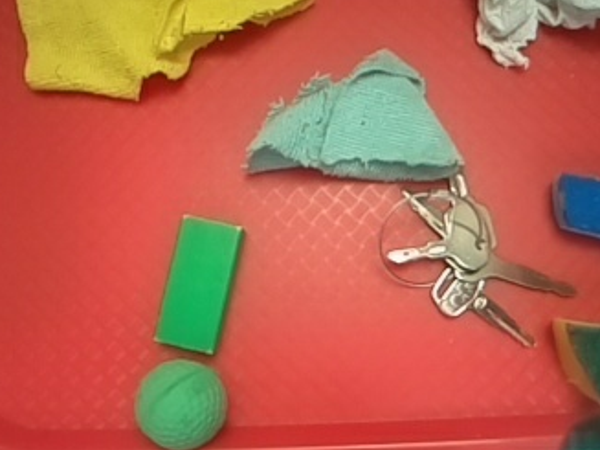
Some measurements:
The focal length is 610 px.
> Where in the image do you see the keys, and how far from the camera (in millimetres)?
(465, 258), 288 millimeters
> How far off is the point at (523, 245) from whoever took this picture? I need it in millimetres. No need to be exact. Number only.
291
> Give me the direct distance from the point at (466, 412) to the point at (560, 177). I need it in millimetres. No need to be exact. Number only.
119
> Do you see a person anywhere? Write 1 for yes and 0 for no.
0
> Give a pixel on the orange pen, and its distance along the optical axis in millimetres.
not in view
